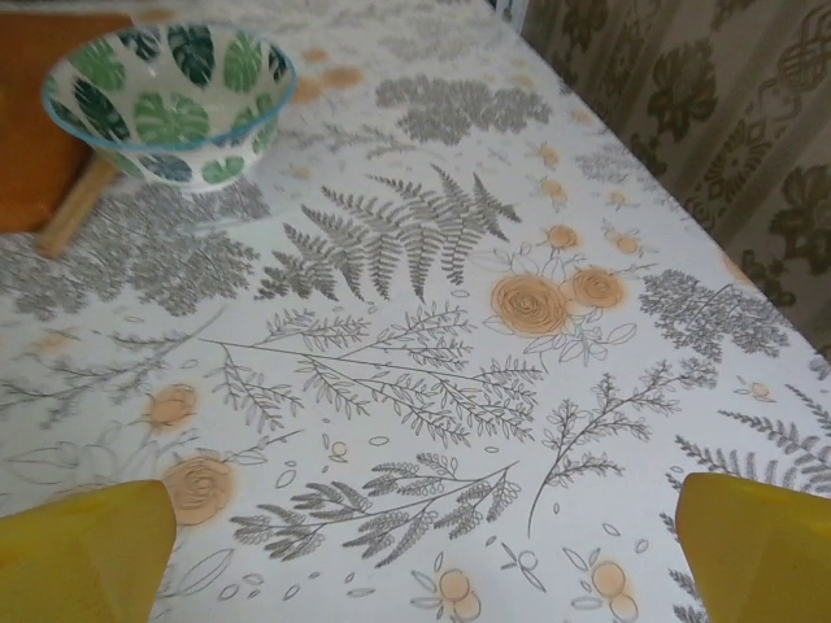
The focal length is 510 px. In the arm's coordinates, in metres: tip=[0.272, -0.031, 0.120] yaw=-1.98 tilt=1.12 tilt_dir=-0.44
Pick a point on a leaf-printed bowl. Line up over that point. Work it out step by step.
Leaf-printed bowl: pixel (179, 103)
Spot straight below the gripper: (403, 606)
Offset right in the image: about -0.141 m
Offset up in the image: about 0.266 m
Image right, in the arm's axes = (cos(yaw), sin(yaw)) = (cos(-1.98), sin(-1.98)) = (-0.398, -0.917)
Image up, in the arm's axes = (-sin(yaw), cos(yaw)) = (0.917, -0.398)
Move = offset right * image right + offset up * image up = -0.141 * (-0.398, -0.917) + 0.266 * (0.917, -0.398) = (0.300, 0.023) m
Goal = tip + move = (0.272, -0.031) + (0.300, 0.023) = (0.572, -0.008) m
Distance to move = sqrt(0.300^2 + 0.023^2) = 0.301 m
Lined up already (within 0.02 m)? 0.301 >= 0.02, so no
